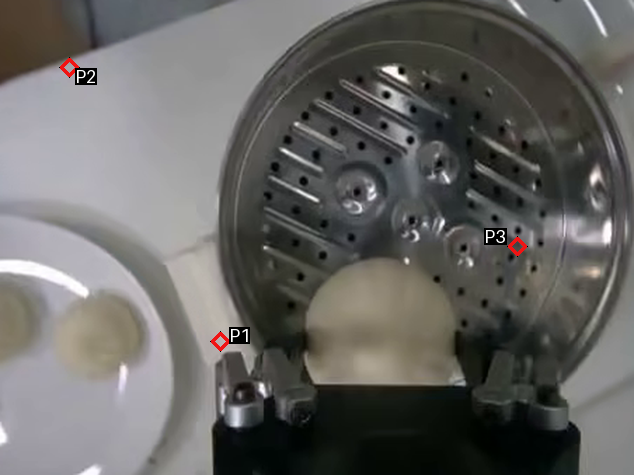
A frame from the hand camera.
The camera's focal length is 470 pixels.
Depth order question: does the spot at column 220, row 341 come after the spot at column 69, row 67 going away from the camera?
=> nope
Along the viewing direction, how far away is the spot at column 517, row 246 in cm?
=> 38.6 centimetres
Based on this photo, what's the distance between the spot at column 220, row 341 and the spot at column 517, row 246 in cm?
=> 25.4 centimetres
